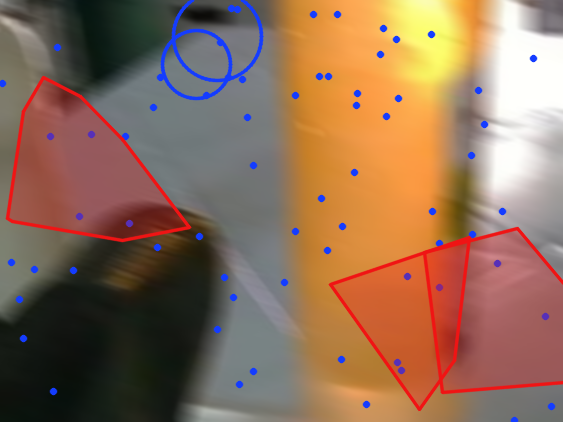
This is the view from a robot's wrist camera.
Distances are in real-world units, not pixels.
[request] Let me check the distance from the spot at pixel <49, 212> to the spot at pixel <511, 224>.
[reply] 8.0 in
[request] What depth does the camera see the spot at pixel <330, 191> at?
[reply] 7.7 in
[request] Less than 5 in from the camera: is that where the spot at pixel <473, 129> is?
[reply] No
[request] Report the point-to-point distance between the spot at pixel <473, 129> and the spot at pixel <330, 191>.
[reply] 1.5 in
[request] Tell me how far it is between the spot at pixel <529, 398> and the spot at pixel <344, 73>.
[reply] 4.9 in
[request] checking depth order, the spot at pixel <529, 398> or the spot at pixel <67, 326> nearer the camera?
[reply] The spot at pixel <67, 326>
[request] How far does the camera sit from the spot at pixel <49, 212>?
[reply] 9.2 in
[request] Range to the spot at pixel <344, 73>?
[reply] 7.3 in
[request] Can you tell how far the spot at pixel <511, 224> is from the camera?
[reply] 13.9 in
